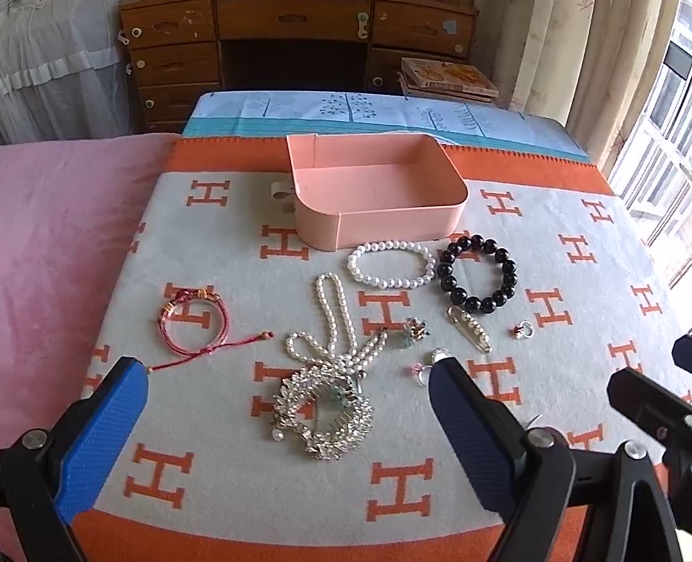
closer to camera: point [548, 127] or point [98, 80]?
point [548, 127]
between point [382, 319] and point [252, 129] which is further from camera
That would be point [252, 129].
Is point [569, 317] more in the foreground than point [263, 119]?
Yep
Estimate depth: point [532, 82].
I'd estimate 30.6 in.
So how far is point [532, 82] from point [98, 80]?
Around 54.5 in, point to point.
